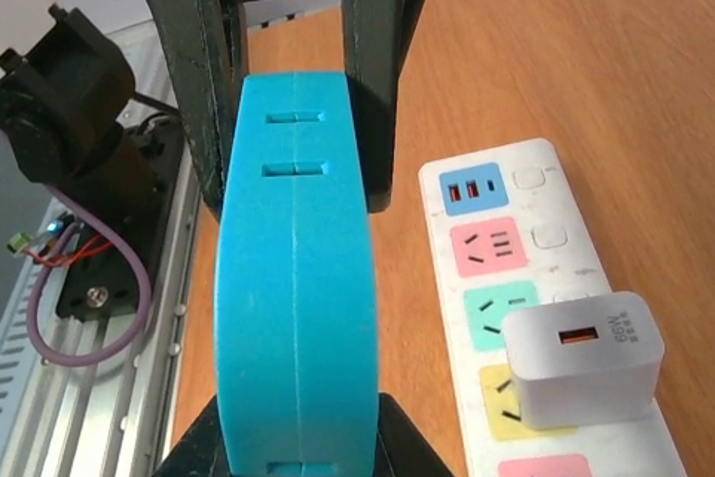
Q: If the long white power strip must leave the photo by the nearest side, which way does it travel, right or left?
A: Right.
Q: Would the lens need a shorter focus distance for the long white power strip than for the white cube charger?
A: No.
Q: The white cube charger lands on which side, left or right, if the image is flipped top-to-bottom?
A: Right.
Q: Viewed upside down, would the white cube charger look higher in the photo than the long white power strip?
A: Yes.
